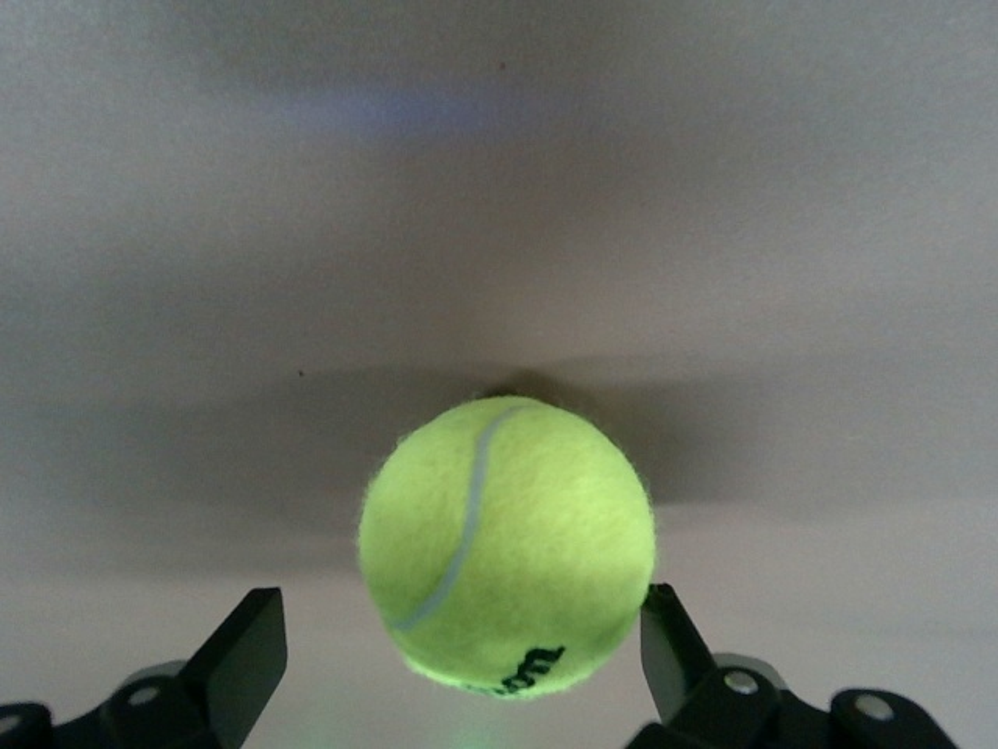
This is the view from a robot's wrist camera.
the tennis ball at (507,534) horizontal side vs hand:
Right.
